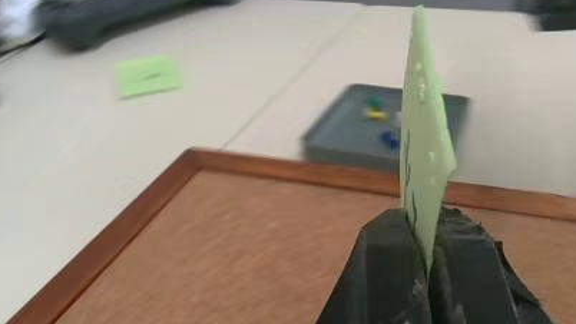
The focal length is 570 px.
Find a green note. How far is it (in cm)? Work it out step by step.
Location: (148, 75)
Edge pixels: (116, 81), (179, 70)
Apparent size = sqrt((179 - 116)^2 + (81 - 70)^2) = 64 px
Actual size ≈ 5.4 cm
Depth = focal length * actual size / apparent size = 570 * 5.4 / 64 = 48.1 cm
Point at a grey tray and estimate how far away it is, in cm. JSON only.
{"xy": [343, 138], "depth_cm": 36.3}
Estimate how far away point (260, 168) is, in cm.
31.9
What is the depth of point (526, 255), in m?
0.251
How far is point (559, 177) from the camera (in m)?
0.324
